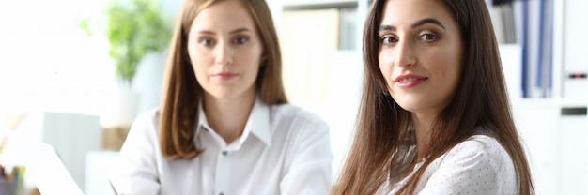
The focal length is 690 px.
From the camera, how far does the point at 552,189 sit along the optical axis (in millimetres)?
2504

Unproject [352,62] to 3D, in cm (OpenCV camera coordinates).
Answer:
(24, -15, 286)

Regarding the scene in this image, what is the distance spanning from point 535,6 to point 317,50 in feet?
2.93

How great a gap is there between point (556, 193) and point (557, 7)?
2.24 ft

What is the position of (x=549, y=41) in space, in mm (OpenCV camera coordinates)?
(957, -209, 2564)

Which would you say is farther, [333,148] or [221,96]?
[333,148]

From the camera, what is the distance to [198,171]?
69.1 inches

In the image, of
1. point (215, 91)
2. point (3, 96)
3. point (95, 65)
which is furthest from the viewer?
point (95, 65)

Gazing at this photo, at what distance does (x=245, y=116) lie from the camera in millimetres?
1801

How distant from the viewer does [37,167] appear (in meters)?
1.10

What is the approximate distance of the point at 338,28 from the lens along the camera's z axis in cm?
291

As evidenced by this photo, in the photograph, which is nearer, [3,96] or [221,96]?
[221,96]

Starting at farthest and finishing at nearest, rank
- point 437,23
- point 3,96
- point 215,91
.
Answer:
point 3,96 > point 215,91 > point 437,23

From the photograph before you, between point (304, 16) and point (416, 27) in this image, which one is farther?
point (304, 16)

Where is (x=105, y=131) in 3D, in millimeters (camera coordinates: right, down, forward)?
(-870, 158, 3168)

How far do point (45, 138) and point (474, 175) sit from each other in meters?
1.93

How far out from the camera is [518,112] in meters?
2.57

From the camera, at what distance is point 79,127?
2.59 meters

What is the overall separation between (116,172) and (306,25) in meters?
1.34

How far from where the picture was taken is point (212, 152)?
176cm

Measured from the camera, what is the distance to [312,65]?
295 centimetres

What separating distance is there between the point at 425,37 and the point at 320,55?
1936mm

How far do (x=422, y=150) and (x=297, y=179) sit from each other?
0.58 metres
